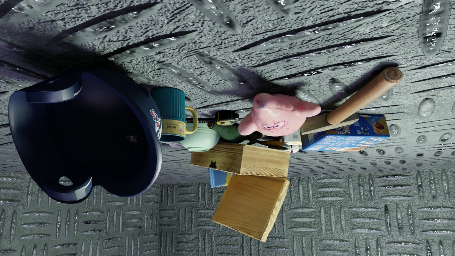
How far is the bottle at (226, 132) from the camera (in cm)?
97.9
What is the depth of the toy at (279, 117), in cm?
73.0
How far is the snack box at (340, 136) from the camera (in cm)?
98.0
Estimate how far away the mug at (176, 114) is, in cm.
73.5
